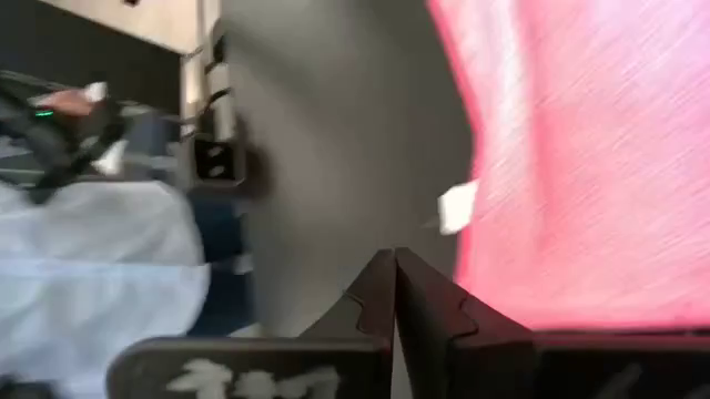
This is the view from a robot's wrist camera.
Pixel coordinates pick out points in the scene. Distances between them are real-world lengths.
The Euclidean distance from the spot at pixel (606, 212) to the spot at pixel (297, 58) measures 231 mm.
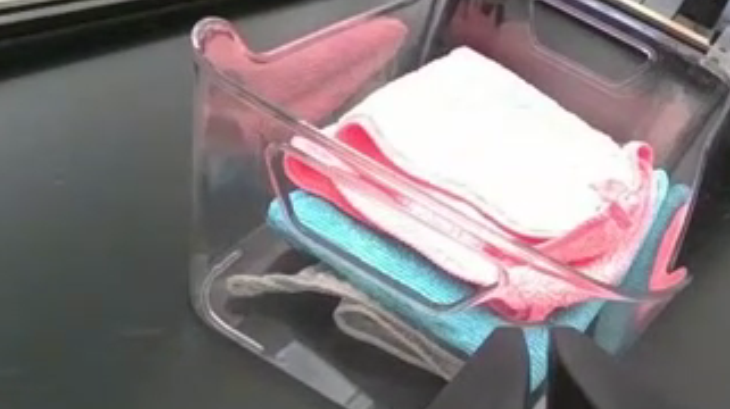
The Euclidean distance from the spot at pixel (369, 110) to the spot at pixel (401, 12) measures 106 mm.
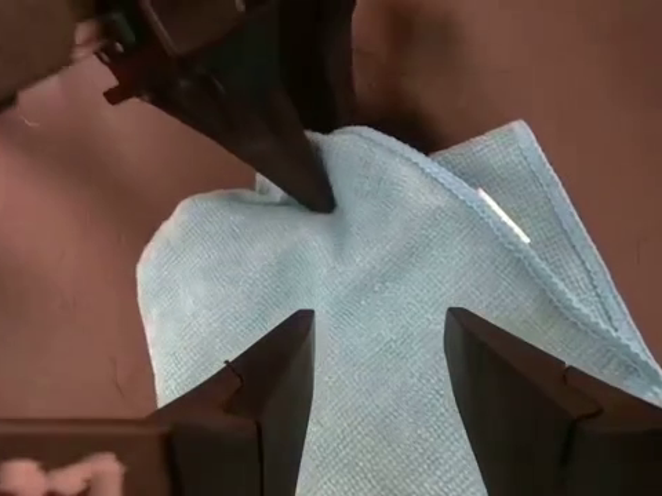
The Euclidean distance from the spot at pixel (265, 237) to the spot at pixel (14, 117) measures 221 mm.
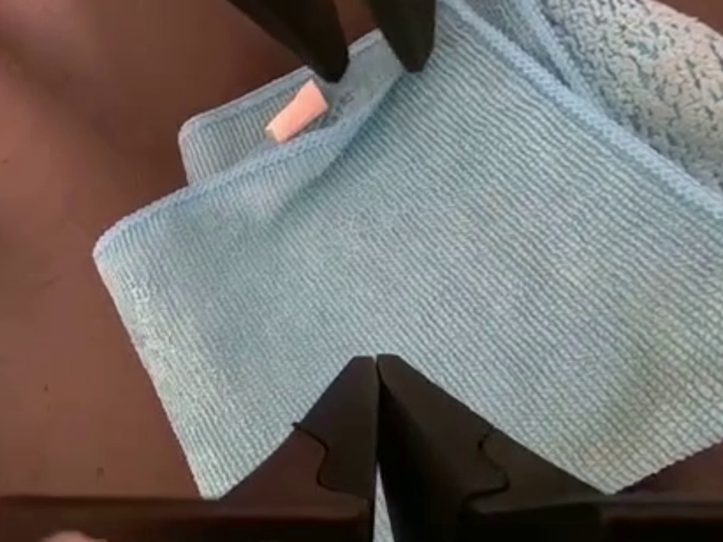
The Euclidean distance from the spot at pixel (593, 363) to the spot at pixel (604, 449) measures 21 mm.
